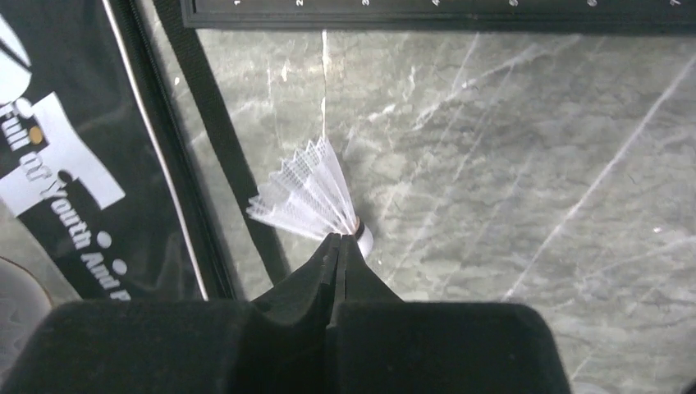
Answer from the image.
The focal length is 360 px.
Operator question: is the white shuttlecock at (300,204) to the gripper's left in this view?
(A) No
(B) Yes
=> (B)
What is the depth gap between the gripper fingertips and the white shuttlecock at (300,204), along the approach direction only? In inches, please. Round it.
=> 3 inches
